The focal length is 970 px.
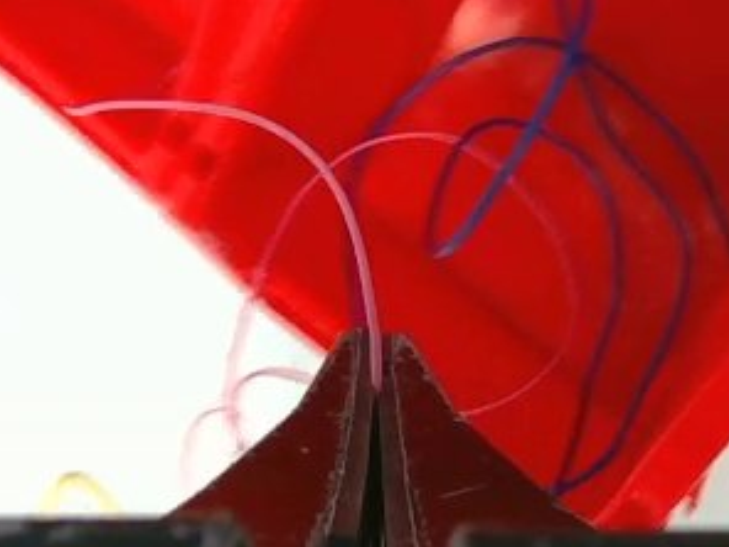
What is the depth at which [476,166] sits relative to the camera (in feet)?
0.850

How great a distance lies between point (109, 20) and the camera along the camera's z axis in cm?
30.0

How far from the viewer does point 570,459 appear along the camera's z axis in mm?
243

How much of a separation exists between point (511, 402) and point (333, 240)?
0.210 ft

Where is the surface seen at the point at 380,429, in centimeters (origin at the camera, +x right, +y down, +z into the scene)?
(0.2, 1.7, 10.3)

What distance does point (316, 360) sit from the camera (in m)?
0.312

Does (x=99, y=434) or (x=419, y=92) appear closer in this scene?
(x=419, y=92)

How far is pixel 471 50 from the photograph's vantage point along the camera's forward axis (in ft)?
0.823

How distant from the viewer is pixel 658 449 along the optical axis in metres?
0.180

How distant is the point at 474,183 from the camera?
0.261m

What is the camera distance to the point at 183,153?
0.722 feet

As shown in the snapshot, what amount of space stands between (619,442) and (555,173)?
0.236 ft

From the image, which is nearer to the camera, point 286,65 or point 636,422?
point 286,65

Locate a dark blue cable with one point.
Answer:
(550,99)

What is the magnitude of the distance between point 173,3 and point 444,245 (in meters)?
0.117

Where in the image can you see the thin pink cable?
[358, 247]

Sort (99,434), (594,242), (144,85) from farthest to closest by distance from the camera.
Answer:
(99,434) > (144,85) > (594,242)

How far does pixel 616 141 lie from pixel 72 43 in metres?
0.163

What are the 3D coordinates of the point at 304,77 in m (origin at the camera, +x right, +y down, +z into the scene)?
(-0.014, -0.047, 0.232)
